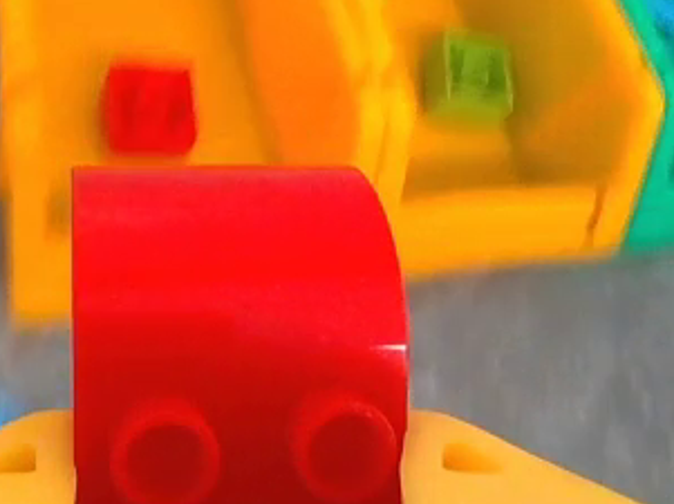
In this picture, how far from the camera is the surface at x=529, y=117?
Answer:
about 39.7 cm
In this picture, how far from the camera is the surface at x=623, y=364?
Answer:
about 39.7 cm
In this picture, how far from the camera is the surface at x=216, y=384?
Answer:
about 7.4 cm
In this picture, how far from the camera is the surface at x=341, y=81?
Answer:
about 29.6 cm
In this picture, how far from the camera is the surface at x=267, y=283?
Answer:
about 7.6 cm
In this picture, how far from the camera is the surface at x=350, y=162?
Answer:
about 29.4 cm
